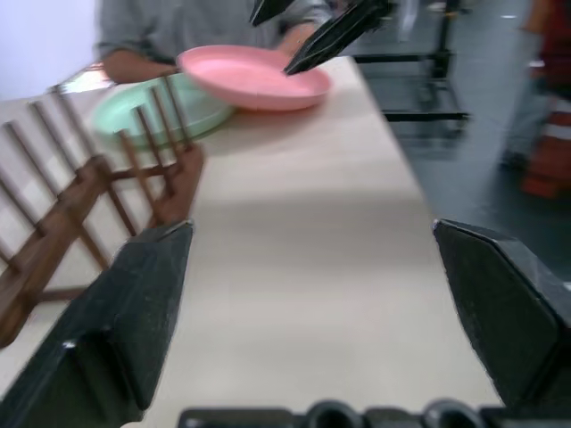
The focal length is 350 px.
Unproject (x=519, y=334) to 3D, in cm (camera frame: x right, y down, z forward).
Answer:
(4.5, 2.3, 6.7)

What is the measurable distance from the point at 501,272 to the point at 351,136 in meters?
0.316

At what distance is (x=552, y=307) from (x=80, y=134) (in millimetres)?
355

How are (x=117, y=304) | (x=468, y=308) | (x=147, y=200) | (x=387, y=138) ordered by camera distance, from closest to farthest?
(x=117, y=304) < (x=468, y=308) < (x=147, y=200) < (x=387, y=138)

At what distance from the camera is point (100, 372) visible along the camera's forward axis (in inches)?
2.41

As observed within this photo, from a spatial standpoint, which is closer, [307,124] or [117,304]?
[117,304]

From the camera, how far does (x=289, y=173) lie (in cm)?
33.3

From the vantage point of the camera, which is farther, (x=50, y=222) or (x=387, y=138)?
(x=387, y=138)

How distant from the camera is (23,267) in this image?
0.799 feet

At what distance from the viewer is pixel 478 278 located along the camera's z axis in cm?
8.1

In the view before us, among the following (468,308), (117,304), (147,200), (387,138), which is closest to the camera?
(117,304)

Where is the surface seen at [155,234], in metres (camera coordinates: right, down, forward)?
(-0.031, 0.005, 0.083)

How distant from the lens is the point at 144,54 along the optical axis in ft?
2.963

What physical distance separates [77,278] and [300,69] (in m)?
0.230

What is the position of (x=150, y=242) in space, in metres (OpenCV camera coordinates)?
(-0.030, 0.006, 0.078)

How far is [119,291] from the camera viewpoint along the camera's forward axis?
0.064m

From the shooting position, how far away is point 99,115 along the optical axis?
434mm

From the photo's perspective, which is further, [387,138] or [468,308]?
[387,138]

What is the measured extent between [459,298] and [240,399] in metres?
0.133

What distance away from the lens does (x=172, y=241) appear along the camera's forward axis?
86 millimetres

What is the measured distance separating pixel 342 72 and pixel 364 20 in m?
0.281

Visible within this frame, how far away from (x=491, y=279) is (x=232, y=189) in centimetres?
26.7

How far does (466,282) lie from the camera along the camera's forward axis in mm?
86
